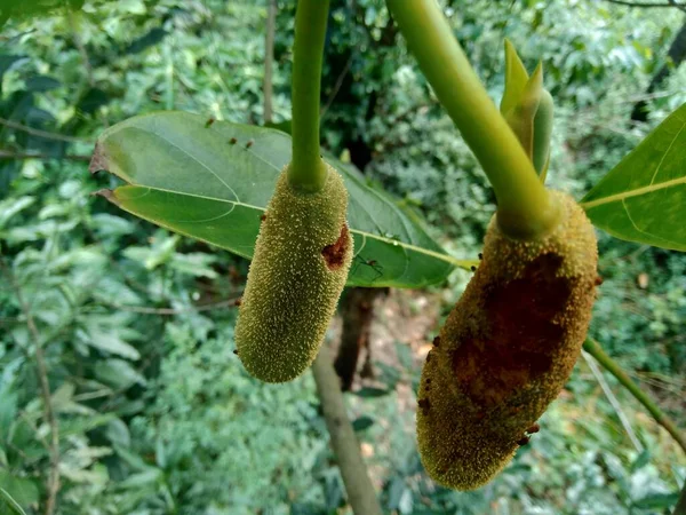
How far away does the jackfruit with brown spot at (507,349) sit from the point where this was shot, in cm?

16.9

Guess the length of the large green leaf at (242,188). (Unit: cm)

12.8

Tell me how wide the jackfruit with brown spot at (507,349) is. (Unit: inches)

1.2

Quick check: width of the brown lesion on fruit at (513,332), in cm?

1.8

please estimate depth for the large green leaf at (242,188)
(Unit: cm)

25.8

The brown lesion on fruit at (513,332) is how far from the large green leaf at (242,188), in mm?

121

